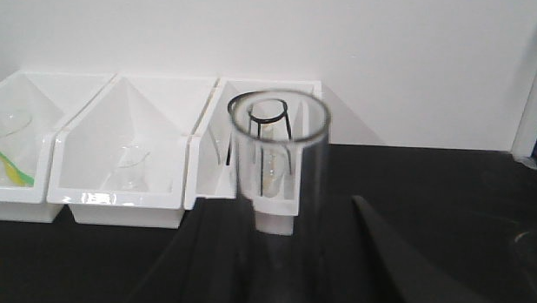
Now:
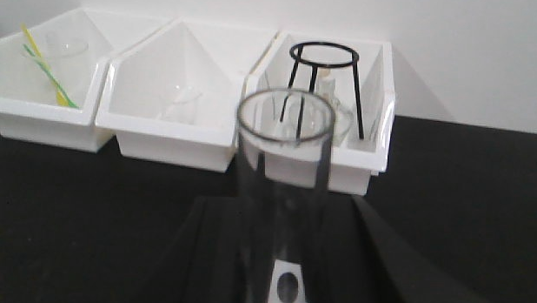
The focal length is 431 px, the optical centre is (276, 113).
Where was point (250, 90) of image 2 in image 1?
[194, 152]
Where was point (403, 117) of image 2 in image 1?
[339, 145]
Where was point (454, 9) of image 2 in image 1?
[372, 49]
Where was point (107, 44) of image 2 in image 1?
[50, 104]
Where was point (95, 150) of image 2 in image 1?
[49, 220]
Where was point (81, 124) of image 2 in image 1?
[33, 203]
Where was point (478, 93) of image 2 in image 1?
[402, 119]
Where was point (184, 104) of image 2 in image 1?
[133, 166]
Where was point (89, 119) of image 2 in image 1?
[41, 197]
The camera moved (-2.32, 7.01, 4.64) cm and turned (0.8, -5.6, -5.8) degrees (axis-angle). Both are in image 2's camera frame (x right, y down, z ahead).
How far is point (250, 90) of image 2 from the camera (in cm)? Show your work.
Same point in image 1: (194, 152)
Lens distortion: small
With the camera's turn undone = (194, 152) rotated by (-0.8, 5.6, 5.8) degrees = (233, 151)
Disparity in y = 151 - 90 = 61 px
Pixels from centre = 151 - 113 = 38 px
Depth = (focal length * move down - pixels from centre * move ahead) / disparity = (431 * 7.01 - 38 * 4.64) / 61 = (3021.31 - 176.32) / 61 = 2844.99 / 61 = 46.6 cm
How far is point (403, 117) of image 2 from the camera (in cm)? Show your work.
Same point in image 1: (339, 145)
Lens distortion: small
With the camera's turn undone = (339, 145) rotated by (-0.8, 5.6, 5.8) degrees = (379, 160)
Disparity in y = 160 - 117 = 43 px
Pixels from centre = 160 - 113 = 47 px
Depth = (focal length * move down - pixels from centre * move ahead) / disparity = (431 * 7.01 - 47 * 4.64) / 43 = (3021.31 - 218.08) / 43 = 2803.23 / 43 = 65.2 cm
